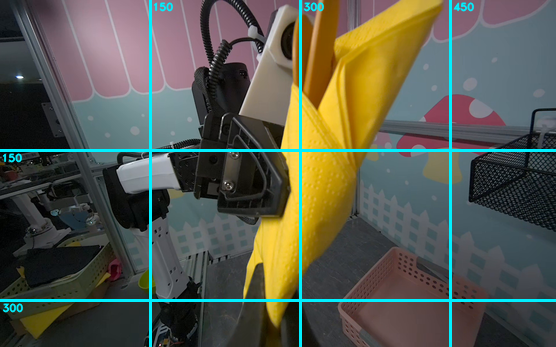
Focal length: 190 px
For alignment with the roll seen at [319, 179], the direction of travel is right.
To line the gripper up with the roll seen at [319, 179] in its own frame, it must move 5.6 cm up.
